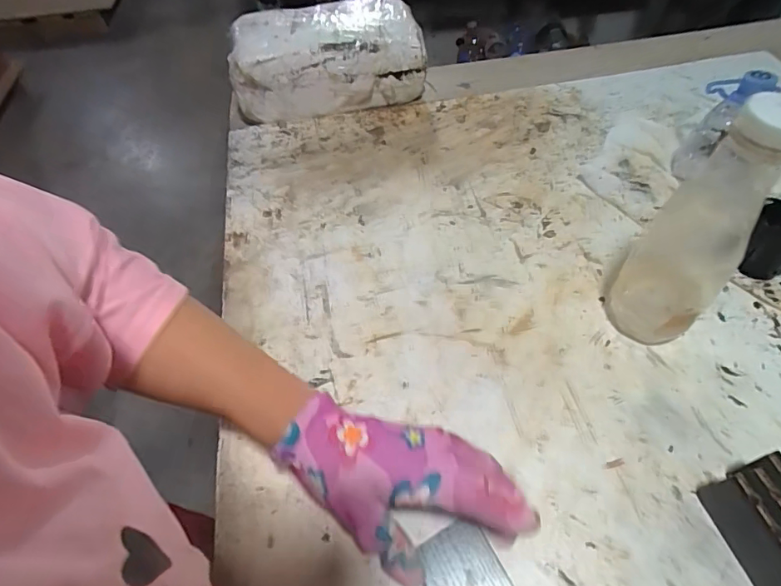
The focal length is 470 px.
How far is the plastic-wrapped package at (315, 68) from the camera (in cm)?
63.8
